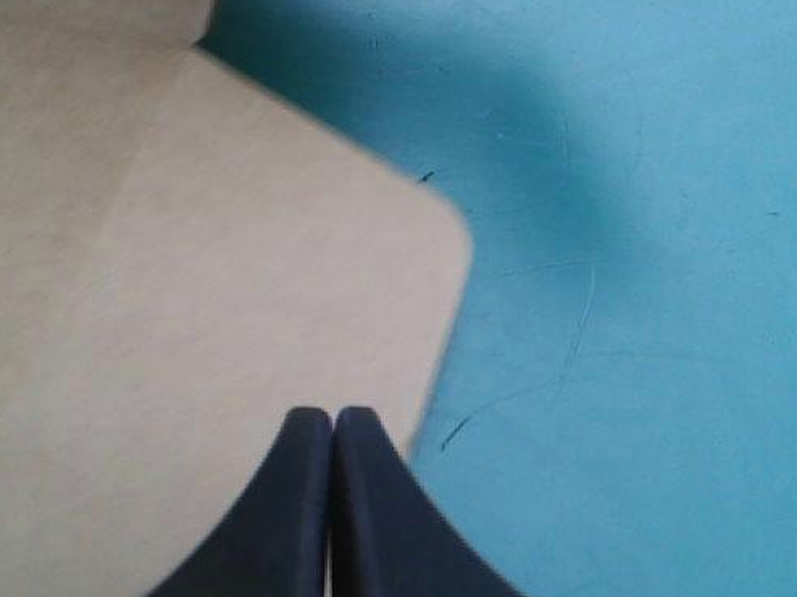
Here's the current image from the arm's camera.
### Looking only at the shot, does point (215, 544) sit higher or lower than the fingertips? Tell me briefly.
Point (215, 544) is lower in the shot.

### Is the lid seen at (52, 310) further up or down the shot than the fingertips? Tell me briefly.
In the shot, the lid seen at (52, 310) appears further up.

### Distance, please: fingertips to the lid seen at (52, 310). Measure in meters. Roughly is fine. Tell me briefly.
I'd put it at 0.14 m.

